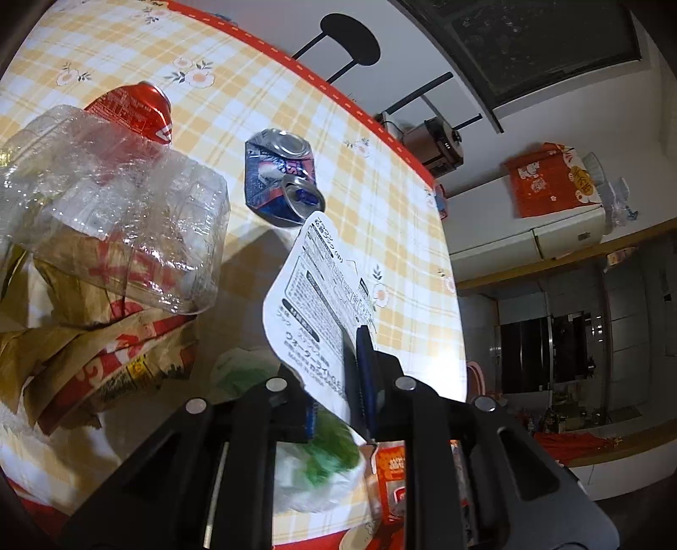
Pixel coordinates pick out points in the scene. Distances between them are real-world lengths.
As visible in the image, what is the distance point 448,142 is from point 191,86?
1.093 meters

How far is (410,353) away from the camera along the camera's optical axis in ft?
1.057

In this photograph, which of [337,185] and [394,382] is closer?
[394,382]

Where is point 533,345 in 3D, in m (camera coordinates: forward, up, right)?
(2.459, -0.920, 2.421)

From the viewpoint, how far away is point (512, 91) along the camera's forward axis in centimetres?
101.9

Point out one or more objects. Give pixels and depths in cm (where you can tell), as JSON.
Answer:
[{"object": "crumpled brown paper bag", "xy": [106, 339]}, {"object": "clear plastic container", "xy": [119, 212]}, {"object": "white printed card", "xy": [313, 288]}, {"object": "crushed blue can", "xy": [279, 178], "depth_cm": 23.2}, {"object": "red can", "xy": [131, 110]}]

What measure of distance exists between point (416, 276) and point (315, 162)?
8.50 inches

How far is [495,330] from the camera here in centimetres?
291.3

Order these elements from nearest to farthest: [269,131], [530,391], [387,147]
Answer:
[269,131]
[387,147]
[530,391]

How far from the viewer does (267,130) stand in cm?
24.1

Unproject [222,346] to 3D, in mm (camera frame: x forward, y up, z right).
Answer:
(175, -56, -86)

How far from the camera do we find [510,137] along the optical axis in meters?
1.229

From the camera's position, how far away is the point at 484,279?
1848 millimetres

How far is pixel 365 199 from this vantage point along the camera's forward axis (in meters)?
0.335

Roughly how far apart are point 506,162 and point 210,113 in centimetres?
188.0

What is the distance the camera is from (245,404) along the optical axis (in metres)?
0.066

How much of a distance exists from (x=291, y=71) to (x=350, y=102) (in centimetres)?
12.1

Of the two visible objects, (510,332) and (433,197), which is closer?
(433,197)
